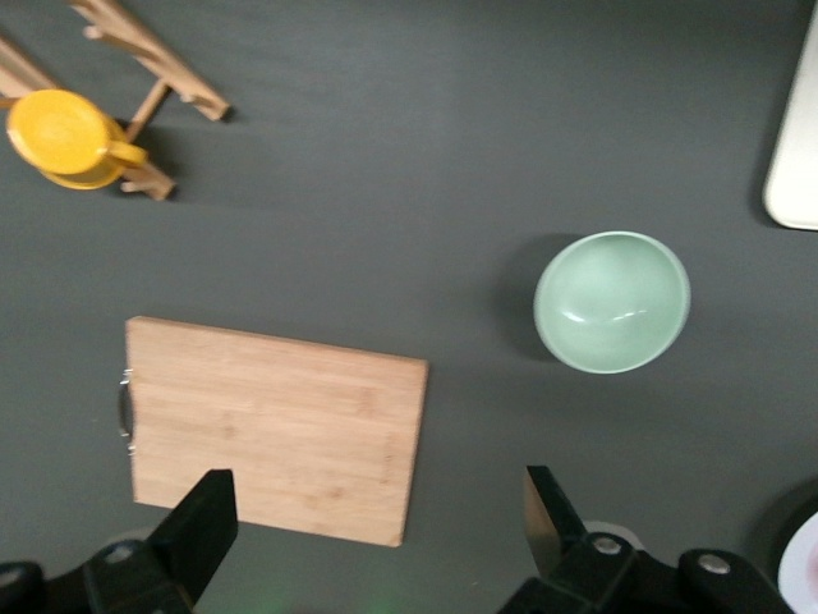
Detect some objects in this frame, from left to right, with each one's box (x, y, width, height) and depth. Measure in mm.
1. wooden mug rack: [0, 0, 230, 200], 424 mm
2. yellow mug: [6, 90, 141, 99], 399 mm
3. wooden cutting board: [127, 317, 301, 229], 558 mm
4. light green bowl: [534, 232, 156, 142], 490 mm

